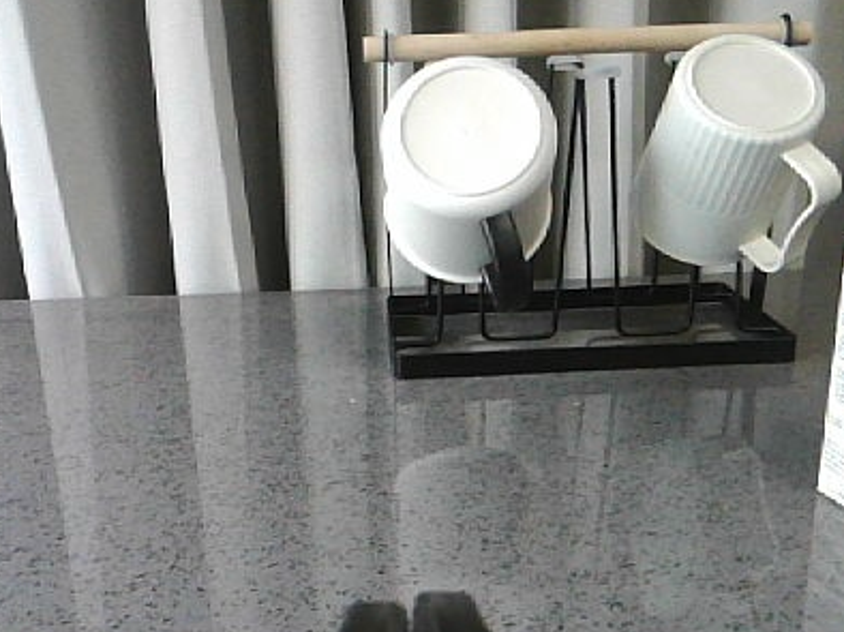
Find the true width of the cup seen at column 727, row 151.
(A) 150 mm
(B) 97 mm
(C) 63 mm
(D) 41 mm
B
